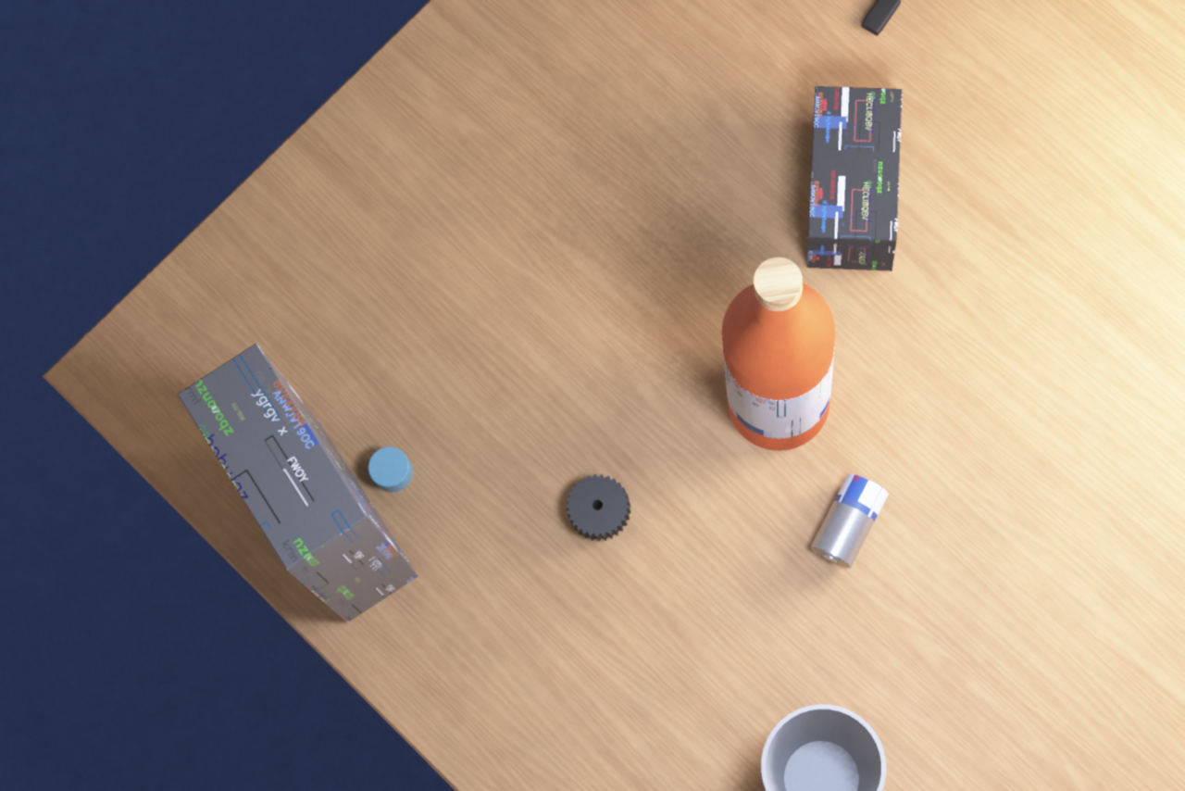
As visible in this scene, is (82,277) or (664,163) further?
(82,277)

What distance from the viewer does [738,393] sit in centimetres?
160.5

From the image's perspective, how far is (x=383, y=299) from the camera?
1772 millimetres

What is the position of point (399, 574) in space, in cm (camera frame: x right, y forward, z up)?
(-14.0, 167.8, -13.0)

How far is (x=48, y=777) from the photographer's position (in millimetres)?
2482

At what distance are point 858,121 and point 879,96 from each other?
0.082ft

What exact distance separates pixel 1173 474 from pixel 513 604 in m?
0.49

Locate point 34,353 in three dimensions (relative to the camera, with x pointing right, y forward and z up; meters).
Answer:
(-0.628, 2.605, 0.047)

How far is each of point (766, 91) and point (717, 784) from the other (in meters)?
0.53

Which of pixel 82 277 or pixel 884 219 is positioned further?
pixel 82 277

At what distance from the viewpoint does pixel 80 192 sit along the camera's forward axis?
8.693 ft

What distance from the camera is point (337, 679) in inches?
97.78

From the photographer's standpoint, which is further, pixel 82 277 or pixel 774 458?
pixel 82 277

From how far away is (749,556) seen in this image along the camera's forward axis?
170.0 centimetres

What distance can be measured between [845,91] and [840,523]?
1.047 feet

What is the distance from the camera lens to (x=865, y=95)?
1704mm

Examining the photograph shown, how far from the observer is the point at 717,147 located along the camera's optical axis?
1782 mm
